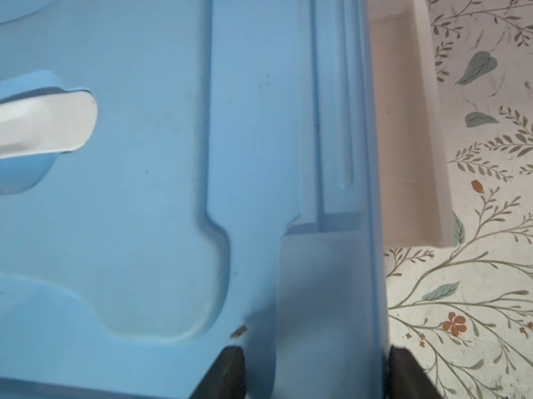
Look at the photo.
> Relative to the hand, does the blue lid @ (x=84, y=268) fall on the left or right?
left
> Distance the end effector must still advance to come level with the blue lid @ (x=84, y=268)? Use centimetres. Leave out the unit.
3.7
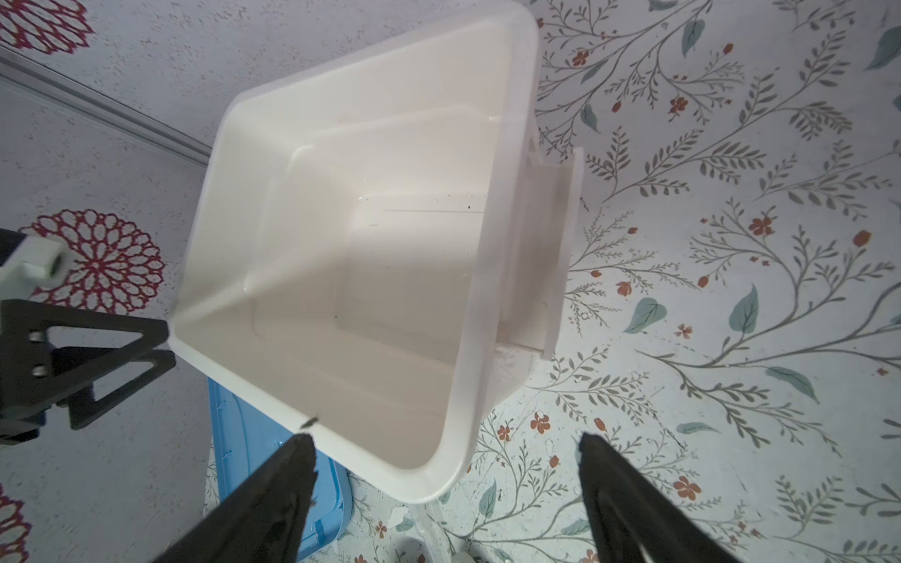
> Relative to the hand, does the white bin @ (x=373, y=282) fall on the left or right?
left
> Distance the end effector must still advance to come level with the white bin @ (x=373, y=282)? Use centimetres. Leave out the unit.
29.8
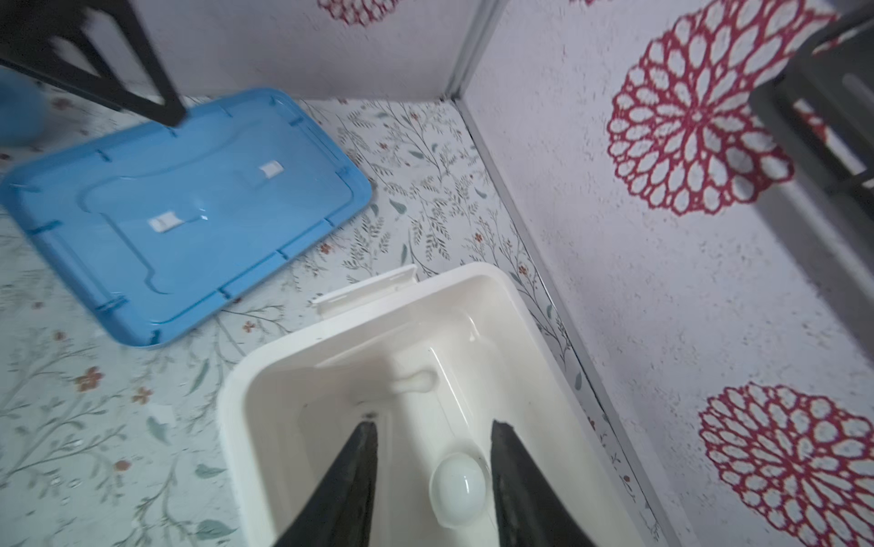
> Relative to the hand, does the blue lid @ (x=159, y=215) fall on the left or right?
left
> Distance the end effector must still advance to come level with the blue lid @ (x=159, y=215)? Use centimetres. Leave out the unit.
28.6
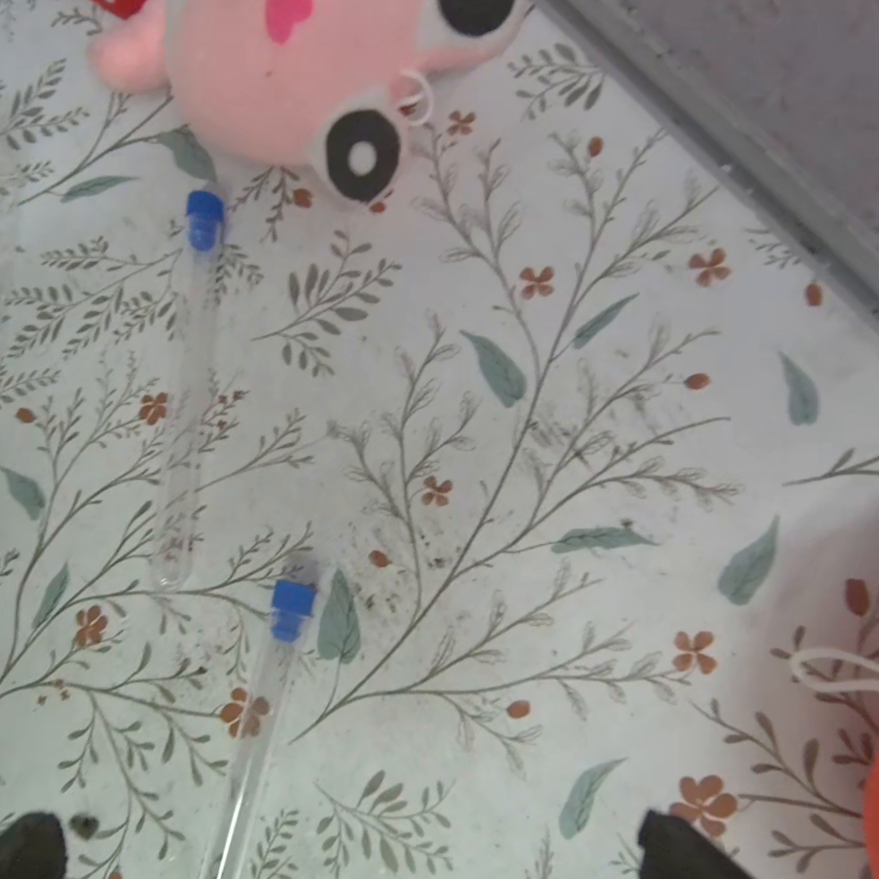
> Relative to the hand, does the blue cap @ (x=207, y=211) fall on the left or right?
left
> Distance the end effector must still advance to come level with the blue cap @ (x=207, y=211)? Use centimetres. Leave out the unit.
22.2
